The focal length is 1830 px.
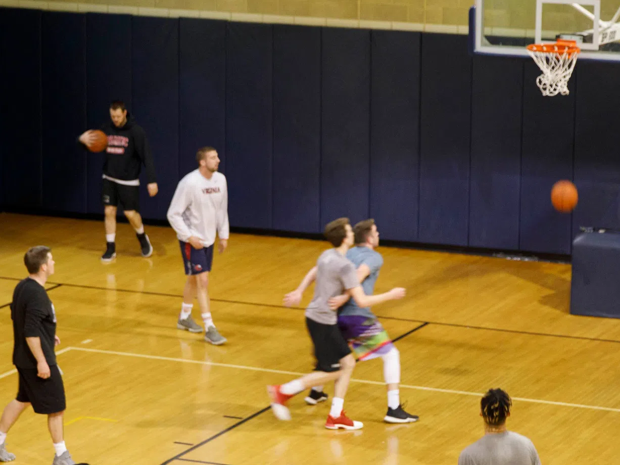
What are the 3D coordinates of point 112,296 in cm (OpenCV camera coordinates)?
(-203, 67, 1891)

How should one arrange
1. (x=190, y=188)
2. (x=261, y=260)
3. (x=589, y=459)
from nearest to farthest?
(x=589, y=459)
(x=190, y=188)
(x=261, y=260)

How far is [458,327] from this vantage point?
18.0 meters

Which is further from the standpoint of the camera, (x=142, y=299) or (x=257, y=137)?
(x=257, y=137)

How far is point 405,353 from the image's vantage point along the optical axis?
55.6 ft

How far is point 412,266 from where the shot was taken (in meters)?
20.9

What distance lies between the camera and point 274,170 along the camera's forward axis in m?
22.3

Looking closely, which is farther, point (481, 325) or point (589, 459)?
point (481, 325)

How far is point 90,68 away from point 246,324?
622 centimetres

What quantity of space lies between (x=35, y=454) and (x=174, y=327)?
157 inches

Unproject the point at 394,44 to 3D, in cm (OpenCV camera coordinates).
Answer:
(100, -221, 2154)

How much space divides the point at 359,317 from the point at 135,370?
2879 millimetres

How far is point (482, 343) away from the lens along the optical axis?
56.9 ft

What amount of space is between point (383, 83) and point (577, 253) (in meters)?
4.15

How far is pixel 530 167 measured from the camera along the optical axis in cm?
2118

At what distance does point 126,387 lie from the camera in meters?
15.6

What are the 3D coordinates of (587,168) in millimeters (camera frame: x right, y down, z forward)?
(3181, -733, 20893)

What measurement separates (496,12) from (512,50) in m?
0.76

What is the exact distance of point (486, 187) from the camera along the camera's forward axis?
21.4 m

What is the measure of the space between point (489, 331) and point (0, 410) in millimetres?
5210

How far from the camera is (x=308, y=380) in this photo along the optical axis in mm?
14303

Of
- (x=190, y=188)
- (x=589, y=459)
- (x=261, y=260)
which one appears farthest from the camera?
(x=261, y=260)
